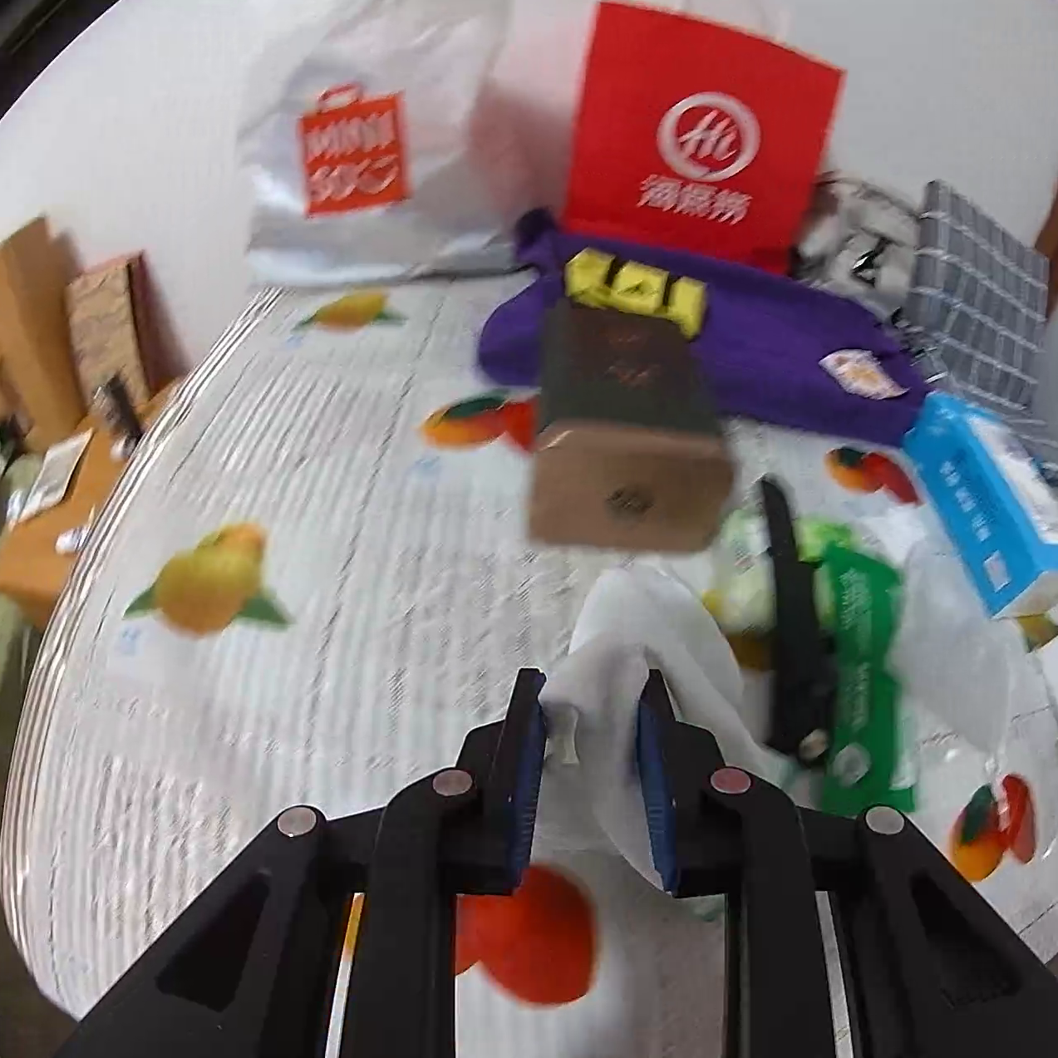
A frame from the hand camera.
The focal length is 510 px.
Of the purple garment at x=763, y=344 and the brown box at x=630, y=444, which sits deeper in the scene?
I think the purple garment.

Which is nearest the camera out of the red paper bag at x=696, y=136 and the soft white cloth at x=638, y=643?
The soft white cloth is nearer.

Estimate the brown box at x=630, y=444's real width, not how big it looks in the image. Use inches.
Something like 2.9 inches.

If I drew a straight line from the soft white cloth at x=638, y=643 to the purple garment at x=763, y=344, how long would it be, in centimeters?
I'd say 35.8 centimeters.

